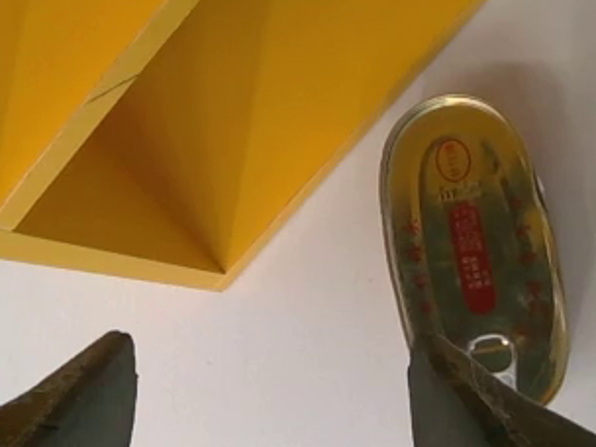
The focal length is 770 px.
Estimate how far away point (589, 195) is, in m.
0.36
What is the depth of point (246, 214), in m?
0.41
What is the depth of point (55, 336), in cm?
46.5
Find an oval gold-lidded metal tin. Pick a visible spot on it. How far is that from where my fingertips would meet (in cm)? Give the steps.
Where the fingertips would meet: at (269, 347), depth ≈ 14.9 cm
Oval gold-lidded metal tin: at (471, 246), depth ≈ 33.7 cm
Forward = object depth - fingertip depth = 33.7 - 14.9 = 18.8 cm
Right of the fingertips ≈ 8.7 cm
Down from the fingertips ≈ -2.3 cm
Distance = √(forward² + right² + down²) = √(18.8² + 8.7² + (-2.3)²) = 20.8 cm
